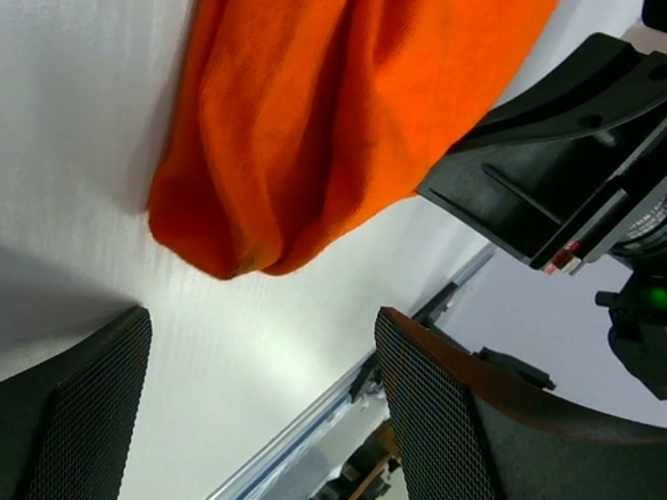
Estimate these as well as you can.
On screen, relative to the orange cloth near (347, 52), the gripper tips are lower.
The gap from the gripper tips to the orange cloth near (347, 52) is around 74mm.
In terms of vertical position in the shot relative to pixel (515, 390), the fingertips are further up.
